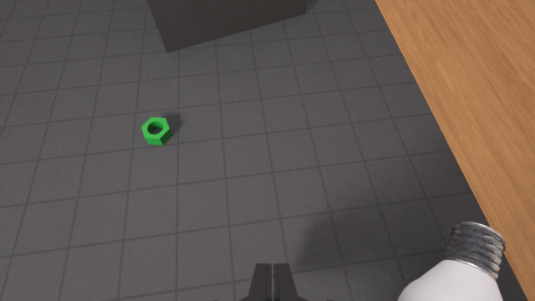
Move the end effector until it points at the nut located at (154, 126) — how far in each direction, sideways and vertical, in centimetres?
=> left 9.4, up 8.1
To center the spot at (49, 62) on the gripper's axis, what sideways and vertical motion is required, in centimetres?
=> left 20.8, up 14.0
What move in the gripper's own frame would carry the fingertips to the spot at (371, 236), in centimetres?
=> right 6.6, up 0.9, forward 4.2
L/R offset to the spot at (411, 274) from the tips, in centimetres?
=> right 8.8
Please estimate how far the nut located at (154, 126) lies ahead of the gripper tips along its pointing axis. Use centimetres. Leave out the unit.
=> 8.5
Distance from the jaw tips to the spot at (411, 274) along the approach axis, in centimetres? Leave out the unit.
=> 2.9
